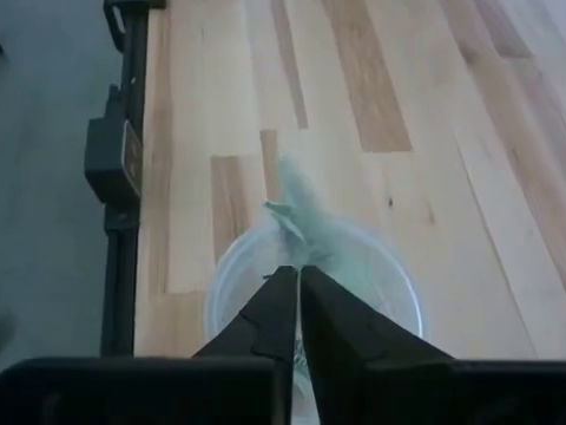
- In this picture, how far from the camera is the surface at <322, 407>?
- ~8.2 centimeters.
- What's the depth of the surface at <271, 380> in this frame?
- ~3.5 centimeters.
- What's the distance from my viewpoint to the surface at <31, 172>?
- ~114.4 centimeters.
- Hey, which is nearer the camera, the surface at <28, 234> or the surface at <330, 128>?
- The surface at <330, 128>.
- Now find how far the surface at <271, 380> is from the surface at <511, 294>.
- ~31.7 centimeters.
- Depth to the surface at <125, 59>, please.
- ~34.7 centimeters.
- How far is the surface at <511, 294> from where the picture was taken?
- ~29.6 centimeters.
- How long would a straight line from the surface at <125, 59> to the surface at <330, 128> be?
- ~20.0 centimeters.
